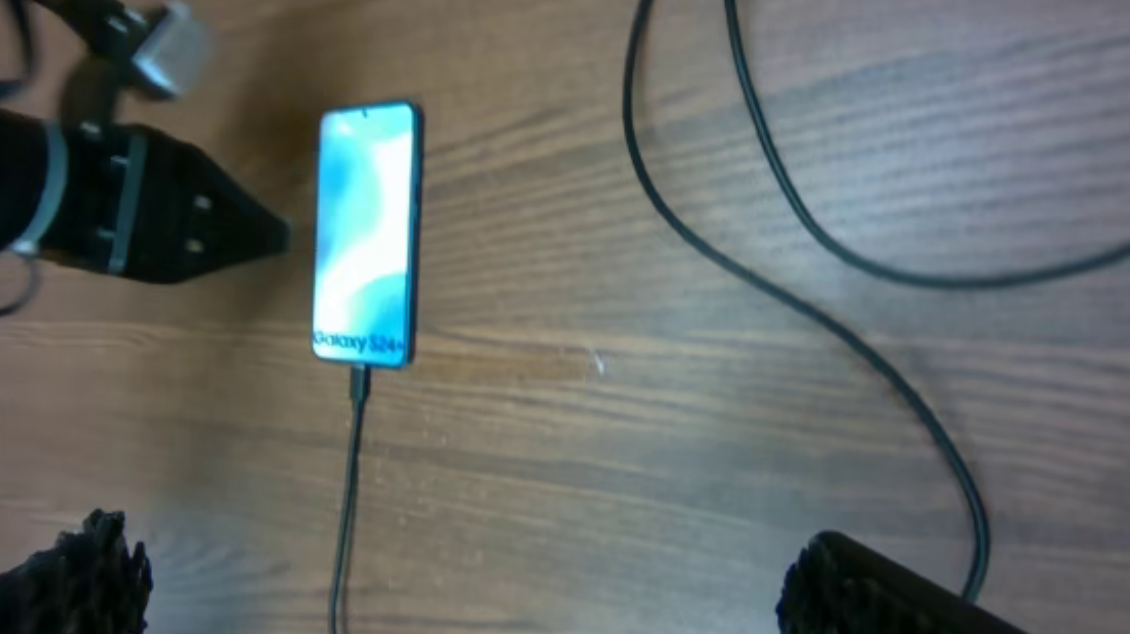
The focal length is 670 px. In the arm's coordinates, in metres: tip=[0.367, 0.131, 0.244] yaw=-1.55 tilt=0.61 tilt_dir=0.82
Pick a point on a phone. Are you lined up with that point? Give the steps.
Phone: pixel (371, 136)
Going straight down, the gripper lands at: (718, 384)
Gap right in the image: about -0.201 m
Gap up in the image: about 0.141 m
Image right, in the arm's axes = (cos(yaw), sin(yaw)) = (cos(-1.55), sin(-1.55)) = (0.021, -1.000)
Image up, in the arm's axes = (-sin(yaw), cos(yaw)) = (1.000, 0.021)
Move = gap right * image right + gap up * image up = -0.201 * (0.021, -1.000) + 0.141 * (1.000, 0.021) = (0.137, 0.204) m
Target = tip + move = (0.367, 0.131) + (0.137, 0.204) = (0.504, 0.335) m
Length of the move = sqrt(0.137^2 + 0.204^2) = 0.246 m
Lined up (within 0.02 m)? 0.246 >= 0.02, so no
